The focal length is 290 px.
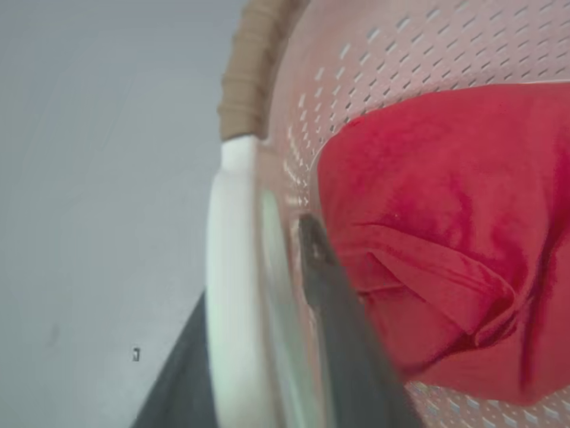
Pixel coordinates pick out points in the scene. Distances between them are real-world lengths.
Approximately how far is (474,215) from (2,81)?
16.95 inches

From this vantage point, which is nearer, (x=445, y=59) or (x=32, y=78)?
(x=445, y=59)

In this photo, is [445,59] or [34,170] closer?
[445,59]

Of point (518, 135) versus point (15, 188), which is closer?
point (518, 135)

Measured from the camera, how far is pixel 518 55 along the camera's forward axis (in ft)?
0.601

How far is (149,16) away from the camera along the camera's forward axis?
9.94 inches

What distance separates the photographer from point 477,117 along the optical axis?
0.202 m

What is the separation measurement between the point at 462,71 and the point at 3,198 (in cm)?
40.6

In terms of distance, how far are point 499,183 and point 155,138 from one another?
0.894 feet

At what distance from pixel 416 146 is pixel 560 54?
0.365 feet

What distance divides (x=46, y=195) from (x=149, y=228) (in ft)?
0.361

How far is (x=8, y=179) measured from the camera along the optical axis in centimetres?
26.7

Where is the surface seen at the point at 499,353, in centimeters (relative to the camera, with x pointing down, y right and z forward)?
(9.2, 14.1, 18.7)

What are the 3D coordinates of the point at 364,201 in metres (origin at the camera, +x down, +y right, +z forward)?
(-0.009, 0.057, 0.207)

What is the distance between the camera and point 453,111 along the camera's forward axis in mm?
206

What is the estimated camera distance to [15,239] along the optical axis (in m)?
0.255

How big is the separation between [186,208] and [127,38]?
0.166m

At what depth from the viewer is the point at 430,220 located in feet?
0.652

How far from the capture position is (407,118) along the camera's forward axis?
8.28 inches

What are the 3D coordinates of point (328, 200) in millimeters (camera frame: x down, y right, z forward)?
(-10, 31, 212)

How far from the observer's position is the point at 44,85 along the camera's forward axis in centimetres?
26.3
